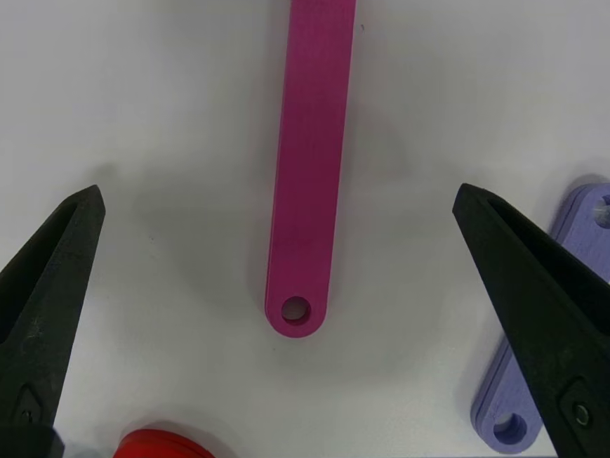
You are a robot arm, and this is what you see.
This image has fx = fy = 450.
In three-dimensional space, how far apart are the surface at (436,267) and the surface at (185,437)?
9.8cm.
How far from the camera would you say the pink strip at (312,145) is?
13.2cm.
Does the surface at (342,378) lie farther from the camera than the surface at (326,35)?
Yes.
What is the Euclidean distance between the red curve at (161,449) and the pink strip at (312,145)?
10.3cm.
What is the distance between the surface at (180,97) and the surface at (264,55), measured point to point?
2.9cm.
In the actual world, the surface at (326,35) is how far from the surface at (333,339)?
9.3cm.
